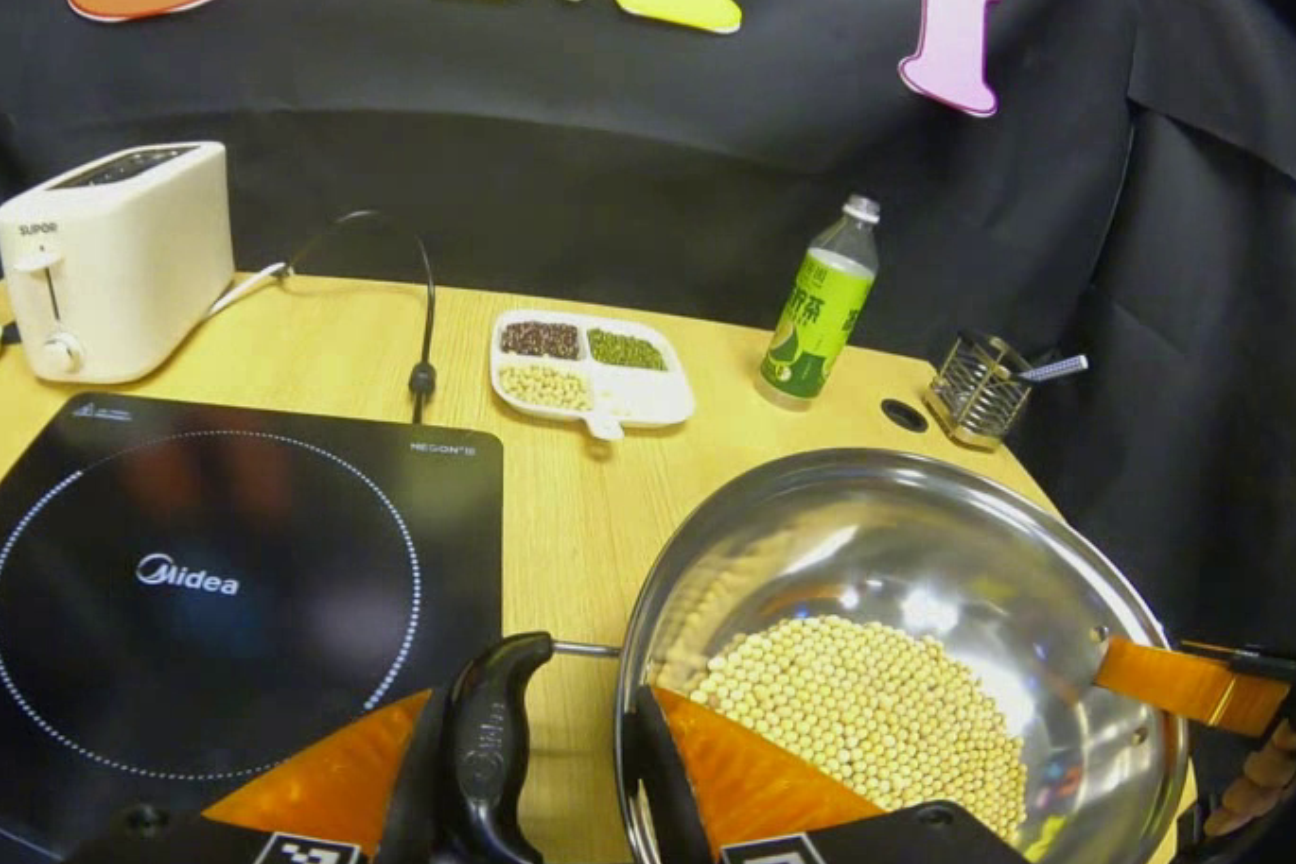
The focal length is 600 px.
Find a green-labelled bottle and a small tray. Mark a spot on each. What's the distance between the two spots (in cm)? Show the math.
Green-labelled bottle: pixel (837, 273), depth ~ 38.0 cm
Small tray: pixel (644, 396), depth ~ 40.9 cm
Gap across the image ~ 16.9 cm
Depth gap = 40.9 - 38.0 = 2.9 cm
Straight-line distance = sqrt(gap across the image**2 + depth gap**2) = sqrt(16.9**2 + 2.9**2) = 17.1 cm
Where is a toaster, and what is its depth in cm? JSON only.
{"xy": [114, 235], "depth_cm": 27.1}
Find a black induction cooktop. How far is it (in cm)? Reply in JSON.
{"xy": [214, 585], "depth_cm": 20.1}
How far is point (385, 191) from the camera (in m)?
0.549
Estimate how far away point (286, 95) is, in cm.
46.1
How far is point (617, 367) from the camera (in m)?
0.434
